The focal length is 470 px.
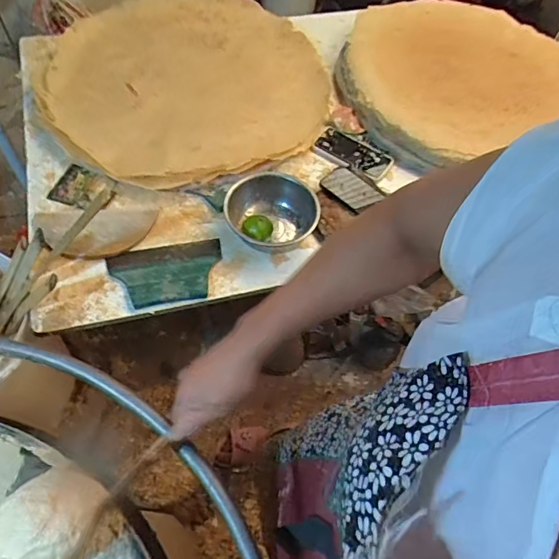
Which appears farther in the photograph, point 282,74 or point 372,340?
point 372,340

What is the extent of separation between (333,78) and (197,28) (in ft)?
1.132

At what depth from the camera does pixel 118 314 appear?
75.5 cm

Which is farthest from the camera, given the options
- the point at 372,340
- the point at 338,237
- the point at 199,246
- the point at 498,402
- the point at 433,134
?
the point at 372,340

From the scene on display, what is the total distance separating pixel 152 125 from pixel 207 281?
1.374ft

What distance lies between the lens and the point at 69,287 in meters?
0.781

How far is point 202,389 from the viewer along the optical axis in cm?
48.6

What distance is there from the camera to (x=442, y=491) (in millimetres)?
253

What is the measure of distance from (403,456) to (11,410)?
0.908 metres

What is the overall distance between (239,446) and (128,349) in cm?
44.1

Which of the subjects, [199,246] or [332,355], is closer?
[199,246]

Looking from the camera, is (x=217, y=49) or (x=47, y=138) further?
(x=217, y=49)

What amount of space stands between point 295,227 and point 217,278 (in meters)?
0.180

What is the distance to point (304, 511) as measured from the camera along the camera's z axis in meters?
0.557

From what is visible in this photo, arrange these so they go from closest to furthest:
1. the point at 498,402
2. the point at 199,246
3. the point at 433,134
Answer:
the point at 498,402 < the point at 199,246 < the point at 433,134

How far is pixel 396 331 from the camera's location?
1.338 m

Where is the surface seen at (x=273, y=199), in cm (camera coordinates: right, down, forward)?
(-1.1, -15.2, 89.3)

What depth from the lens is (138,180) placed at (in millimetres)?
889

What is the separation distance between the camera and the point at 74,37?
106.7 cm

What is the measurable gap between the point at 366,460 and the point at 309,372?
116.8 centimetres

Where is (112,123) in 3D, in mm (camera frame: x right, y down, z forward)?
(-353, -331, 1000)

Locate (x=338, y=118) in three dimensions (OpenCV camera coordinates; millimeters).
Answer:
(129, -351, 1028)

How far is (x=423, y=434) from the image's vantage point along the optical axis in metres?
0.266
